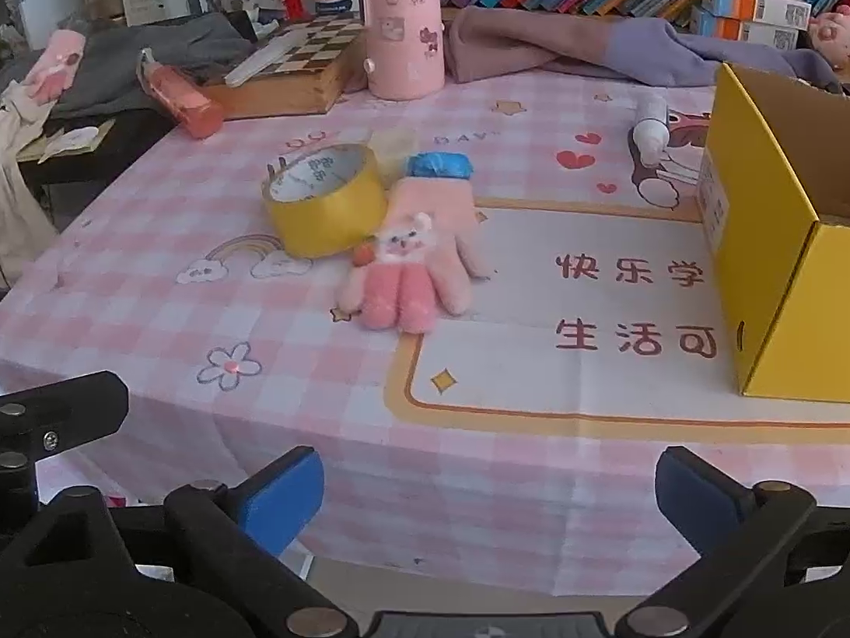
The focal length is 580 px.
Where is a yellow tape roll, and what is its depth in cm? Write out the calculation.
Location: (326, 202)
Edge pixels: (271, 219), (381, 182)
Apparent span = √((381 - 271)² + (219 - 182)²) = 116 px
Physical span ≈ 7.7 cm
Distance from the camera = focal length × physical span / apparent span = 580 × 7.7 / 116 = 38.5 cm
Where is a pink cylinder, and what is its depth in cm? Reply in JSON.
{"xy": [404, 61], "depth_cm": 54.8}
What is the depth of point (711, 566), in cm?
6.8
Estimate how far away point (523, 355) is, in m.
0.32
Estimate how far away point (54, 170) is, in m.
0.54
